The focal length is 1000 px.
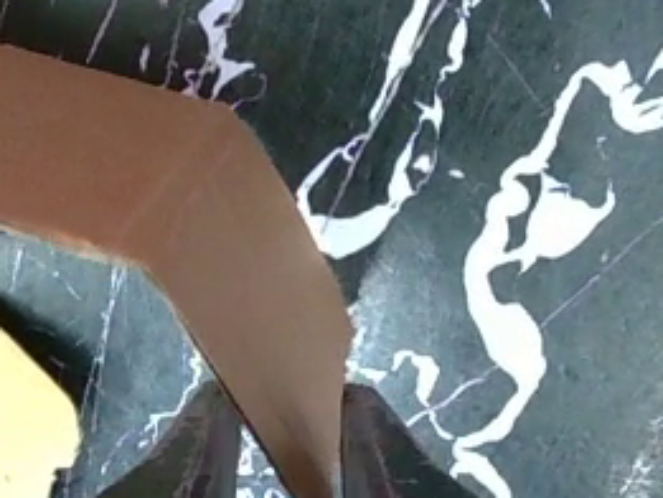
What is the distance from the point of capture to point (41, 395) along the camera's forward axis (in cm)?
21.8

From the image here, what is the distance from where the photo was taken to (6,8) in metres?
0.200

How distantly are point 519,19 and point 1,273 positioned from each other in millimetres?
123

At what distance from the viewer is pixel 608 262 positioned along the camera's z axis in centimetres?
20.8

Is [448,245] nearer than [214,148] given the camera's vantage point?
No

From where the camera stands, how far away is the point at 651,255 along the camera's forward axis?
0.206 metres

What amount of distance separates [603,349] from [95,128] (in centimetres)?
11.8

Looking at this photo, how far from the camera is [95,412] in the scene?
228 millimetres

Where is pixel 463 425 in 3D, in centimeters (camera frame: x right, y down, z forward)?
(2.9, 4.0, 22.2)

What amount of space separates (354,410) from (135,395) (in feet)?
0.343

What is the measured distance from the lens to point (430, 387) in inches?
8.66

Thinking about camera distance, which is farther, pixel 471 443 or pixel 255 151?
pixel 471 443

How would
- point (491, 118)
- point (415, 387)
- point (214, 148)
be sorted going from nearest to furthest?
point (214, 148) < point (491, 118) < point (415, 387)

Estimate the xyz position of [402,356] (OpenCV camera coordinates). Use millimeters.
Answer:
(15, 24, 218)

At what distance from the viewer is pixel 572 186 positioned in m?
0.203

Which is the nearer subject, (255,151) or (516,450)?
(255,151)

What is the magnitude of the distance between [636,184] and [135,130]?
0.330ft

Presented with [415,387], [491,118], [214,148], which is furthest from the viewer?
[415,387]

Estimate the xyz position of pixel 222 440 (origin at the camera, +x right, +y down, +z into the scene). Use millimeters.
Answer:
(-15, 26, 133)

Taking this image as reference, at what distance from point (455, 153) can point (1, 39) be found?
3.75 inches

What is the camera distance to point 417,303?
214 millimetres

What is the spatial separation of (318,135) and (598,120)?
55 millimetres

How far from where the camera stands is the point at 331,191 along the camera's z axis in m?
0.207
